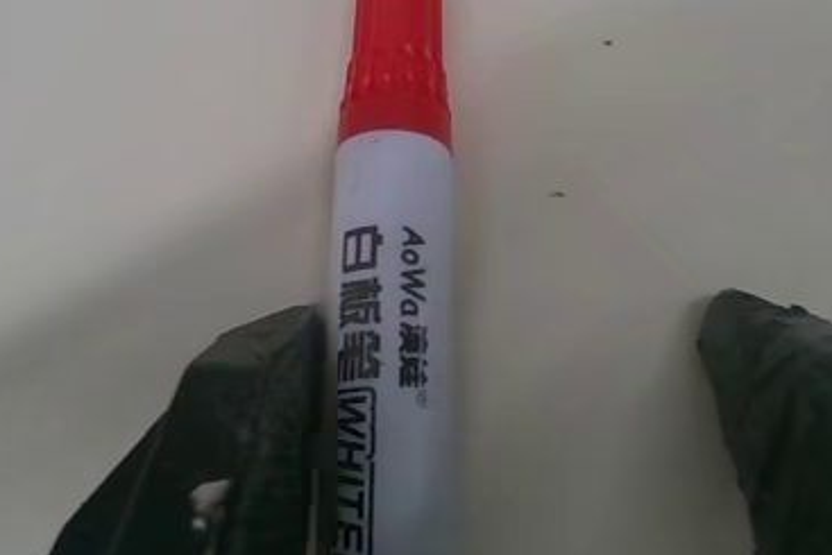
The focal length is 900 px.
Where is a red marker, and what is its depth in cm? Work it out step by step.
Pixel: (384, 386)
Edge pixels: (332, 355), (452, 355)
Size in the image = 452 - 332 = 120 px
True size ~ 1.3 cm
Distance = focal length * true size / size in the image = 900 * 1.3 / 120 = 9.8 cm
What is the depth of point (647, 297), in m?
0.109
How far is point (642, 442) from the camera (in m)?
0.102
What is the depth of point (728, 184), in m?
0.114
